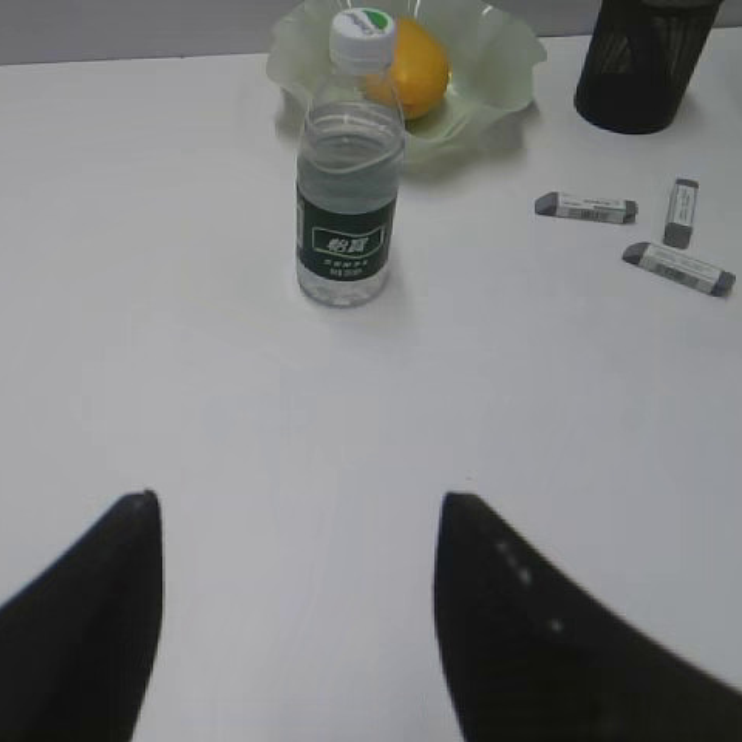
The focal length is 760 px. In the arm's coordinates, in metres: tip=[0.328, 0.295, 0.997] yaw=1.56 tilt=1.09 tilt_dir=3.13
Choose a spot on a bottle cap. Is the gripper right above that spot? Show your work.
Bottle cap: pixel (364, 31)
Where the gripper would land: below the image
Gap right in the image: about 0.036 m
Gap up in the image: about 0.298 m
Image right, in the arm's axes = (cos(yaw), sin(yaw)) = (cos(1.56), sin(1.56)) = (0.011, 1.000)
Image up, in the arm's axes = (-sin(yaw), cos(yaw)) = (-1.000, 0.011)
Move = gap right * image right + gap up * image up = 0.036 * (0.011, 1.000) + 0.298 * (-1.000, 0.011) = (-0.298, 0.039) m
Target = tip + move = (0.328, 0.295) + (-0.298, 0.039) = (0.030, 0.334) m
Length of the move = sqrt((-0.298)^2 + 0.039^2) = 0.301 m
Lined up (within 0.02 m)? 0.301 >= 0.02, so no
